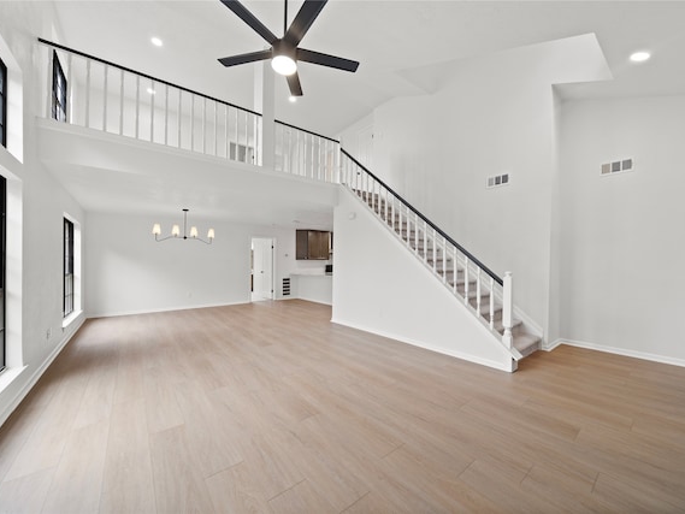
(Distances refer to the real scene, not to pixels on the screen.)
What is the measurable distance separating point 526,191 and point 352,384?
3715 mm

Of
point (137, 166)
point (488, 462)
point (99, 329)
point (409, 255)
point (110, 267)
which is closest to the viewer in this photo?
point (488, 462)

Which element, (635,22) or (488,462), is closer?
(488,462)

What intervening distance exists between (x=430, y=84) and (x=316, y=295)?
19.3 ft

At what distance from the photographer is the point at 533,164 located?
14.4ft

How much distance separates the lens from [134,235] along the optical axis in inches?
273

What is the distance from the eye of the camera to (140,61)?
18.1ft

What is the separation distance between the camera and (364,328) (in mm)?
5227

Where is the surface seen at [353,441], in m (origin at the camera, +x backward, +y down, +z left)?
(-2.14, 1.30, -0.08)

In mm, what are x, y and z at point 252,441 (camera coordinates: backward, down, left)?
(-2148, 1294, 630)

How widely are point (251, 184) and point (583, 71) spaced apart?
4730 millimetres

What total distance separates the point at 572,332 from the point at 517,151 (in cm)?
286

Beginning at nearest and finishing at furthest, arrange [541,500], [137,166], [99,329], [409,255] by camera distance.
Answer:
[541,500] < [137,166] < [409,255] < [99,329]

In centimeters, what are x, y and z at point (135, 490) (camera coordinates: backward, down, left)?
(-170, 129, 114)

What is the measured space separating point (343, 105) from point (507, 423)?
6948mm

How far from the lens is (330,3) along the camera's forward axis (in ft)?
10.4

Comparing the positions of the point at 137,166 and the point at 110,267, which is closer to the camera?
the point at 137,166

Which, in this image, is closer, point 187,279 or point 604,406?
point 604,406

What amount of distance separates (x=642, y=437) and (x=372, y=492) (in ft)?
6.86

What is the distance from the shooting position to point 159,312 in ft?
23.1

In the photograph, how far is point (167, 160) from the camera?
151 inches

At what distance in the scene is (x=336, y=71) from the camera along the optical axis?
5684 millimetres

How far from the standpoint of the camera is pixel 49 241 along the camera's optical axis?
11.8 feet
